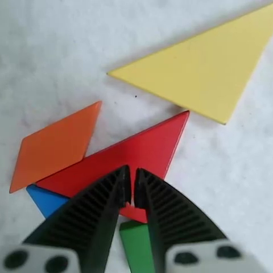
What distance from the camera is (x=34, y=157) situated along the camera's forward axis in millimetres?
151

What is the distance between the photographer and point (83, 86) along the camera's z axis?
0.472 ft

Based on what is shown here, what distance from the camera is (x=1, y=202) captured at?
0.16m

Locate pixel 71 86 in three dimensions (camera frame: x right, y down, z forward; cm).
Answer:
(-3.6, -2.8, 14.4)

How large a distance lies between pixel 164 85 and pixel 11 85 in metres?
0.09

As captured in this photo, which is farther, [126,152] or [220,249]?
[126,152]

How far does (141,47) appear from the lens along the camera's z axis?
13.8 centimetres

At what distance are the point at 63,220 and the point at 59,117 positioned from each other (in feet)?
0.23

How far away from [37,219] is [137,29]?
0.417 feet

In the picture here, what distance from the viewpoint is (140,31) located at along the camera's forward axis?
13.6 centimetres

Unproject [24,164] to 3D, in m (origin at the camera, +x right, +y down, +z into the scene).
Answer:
(-0.066, 0.016, 0.153)

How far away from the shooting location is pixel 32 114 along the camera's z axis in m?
0.15

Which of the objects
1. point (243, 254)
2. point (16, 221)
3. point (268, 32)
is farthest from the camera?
point (16, 221)

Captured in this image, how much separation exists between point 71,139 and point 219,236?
3.74 inches

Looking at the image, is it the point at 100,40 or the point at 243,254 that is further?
the point at 100,40

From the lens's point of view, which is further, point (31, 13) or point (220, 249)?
point (31, 13)

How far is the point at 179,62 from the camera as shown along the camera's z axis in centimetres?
13.5

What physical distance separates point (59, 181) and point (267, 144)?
12.2 centimetres

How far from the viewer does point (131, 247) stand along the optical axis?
0.504ft

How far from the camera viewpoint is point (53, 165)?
0.492 feet

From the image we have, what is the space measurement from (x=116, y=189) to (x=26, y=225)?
0.274 feet

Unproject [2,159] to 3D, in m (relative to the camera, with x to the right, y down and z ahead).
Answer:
(-0.080, 0.014, 0.155)

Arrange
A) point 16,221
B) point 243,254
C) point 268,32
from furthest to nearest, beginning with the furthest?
point 16,221 > point 268,32 > point 243,254
